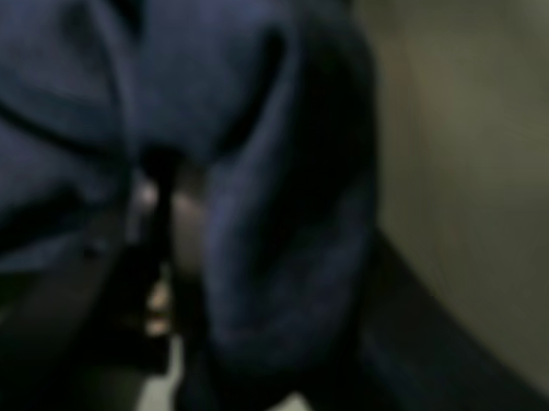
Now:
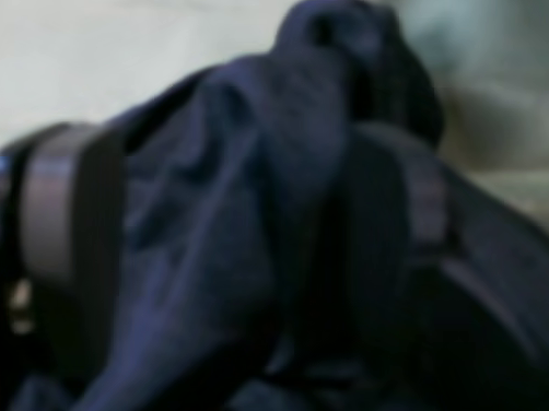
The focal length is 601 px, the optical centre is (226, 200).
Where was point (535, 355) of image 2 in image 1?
on the gripper
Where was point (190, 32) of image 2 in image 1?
out of view
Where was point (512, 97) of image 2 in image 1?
out of view
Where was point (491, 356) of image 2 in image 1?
on the gripper
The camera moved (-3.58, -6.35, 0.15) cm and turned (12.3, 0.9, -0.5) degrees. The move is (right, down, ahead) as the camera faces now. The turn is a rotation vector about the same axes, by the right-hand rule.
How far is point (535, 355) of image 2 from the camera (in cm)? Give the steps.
In image 1: it moves with the camera, so can't triangulate
Depth by eye ≈ 6.2 cm
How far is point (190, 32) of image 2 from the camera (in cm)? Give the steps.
In image 1: out of view, so can't triangulate
Depth by eye ≈ 20.8 cm
